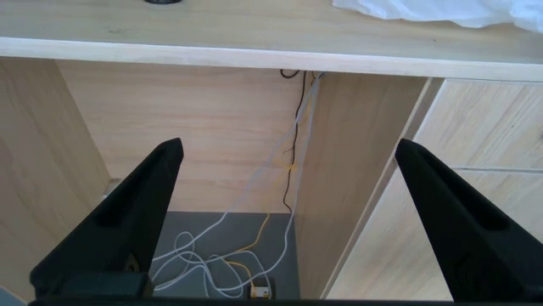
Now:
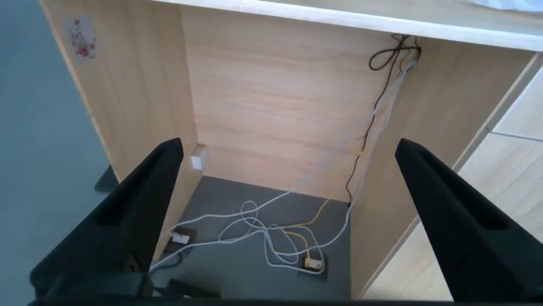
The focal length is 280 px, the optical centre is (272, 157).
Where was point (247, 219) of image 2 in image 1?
[182, 255]
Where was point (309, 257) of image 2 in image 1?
[253, 287]
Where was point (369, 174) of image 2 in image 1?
[303, 187]
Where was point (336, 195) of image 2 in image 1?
[276, 209]
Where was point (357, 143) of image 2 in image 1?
[286, 155]
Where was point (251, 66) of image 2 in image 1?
[148, 88]
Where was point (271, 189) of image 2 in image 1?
[207, 212]
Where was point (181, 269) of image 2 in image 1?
out of view
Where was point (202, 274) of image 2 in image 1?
out of view
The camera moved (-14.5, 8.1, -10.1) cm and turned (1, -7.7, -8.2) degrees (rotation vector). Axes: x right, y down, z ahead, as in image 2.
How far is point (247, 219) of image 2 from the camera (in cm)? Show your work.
Match in image 1: (182, 255)
Lens distortion: small
Corrected for the turn = (182, 255) rotated by (-1, 7.7, 8.2) degrees = (209, 246)
Parallax in x = 209 - 247 = -38 px
Pixels from centre = 209 - 272 = -63 px
Depth = (focal length * move right - pixels from centre * move ahead) / parallax = (280 * (-14.5) - (-63) * (-10.1)) / (-38) = (-4060 - 636.3) / (-38) = -4696.3 / (-38) = 123.6 cm
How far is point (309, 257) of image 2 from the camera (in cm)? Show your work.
Match in image 1: (253, 287)
Lens distortion: small
Corrected for the turn = (253, 287) rotated by (-1, 7.7, 8.2) degrees = (272, 291)
Parallax in x = 272 - 309 = -37 px
Pixels from centre = 272 - 272 = 0 px
Depth = (focal length * move right - pixels from centre * move ahead) / parallax = (280 * (-14.5) - 0 * (-10.1)) / (-37) = (-4060 - 0) / (-37) = -4060 / (-37) = 109.7 cm
